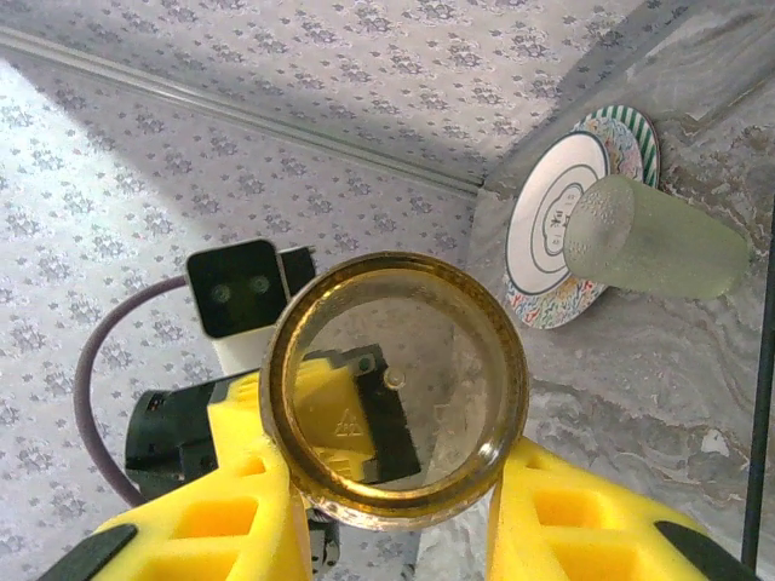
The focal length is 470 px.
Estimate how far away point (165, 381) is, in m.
0.777
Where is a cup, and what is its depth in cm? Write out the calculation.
Location: (636, 239)
Edges: (642, 291), (673, 197)
Size in the image = sqrt((673 - 642)**2 + (291 - 197)**2) = 99 px
Physical size ~ 7.1 cm
Depth = focal length * physical size / size in the image = 470 * 7.1 / 99 = 33.7 cm
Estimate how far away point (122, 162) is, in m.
0.814
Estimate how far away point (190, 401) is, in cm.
20.9
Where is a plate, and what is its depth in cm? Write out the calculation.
Location: (574, 162)
Edges: (522, 293), (582, 132)
Size in the image = sqrt((582 - 522)**2 + (293 - 132)**2) = 172 px
Physical size ~ 20.0 cm
Depth = focal length * physical size / size in the image = 470 * 20.0 / 172 = 54.7 cm
